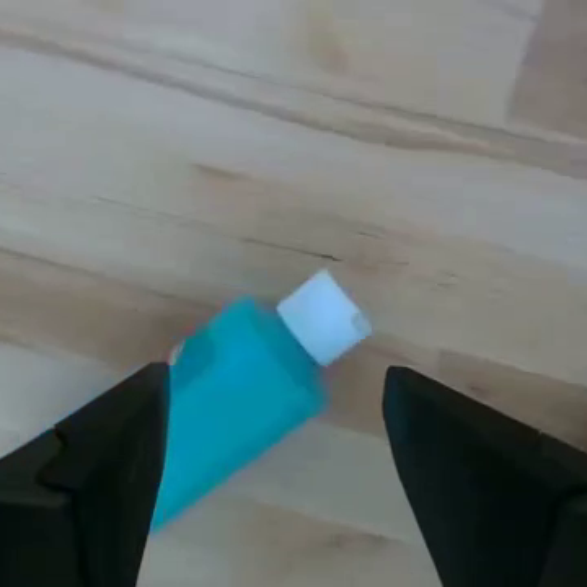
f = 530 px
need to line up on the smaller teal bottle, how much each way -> 0.4 cm to the left / 4.1 cm down
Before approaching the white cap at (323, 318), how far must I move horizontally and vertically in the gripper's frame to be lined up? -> 2.7 cm to the right / 2.7 cm down
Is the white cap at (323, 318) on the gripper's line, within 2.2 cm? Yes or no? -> no
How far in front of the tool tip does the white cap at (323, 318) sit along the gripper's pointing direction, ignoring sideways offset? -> 9.7 cm
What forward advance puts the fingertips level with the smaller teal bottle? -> 6.6 cm
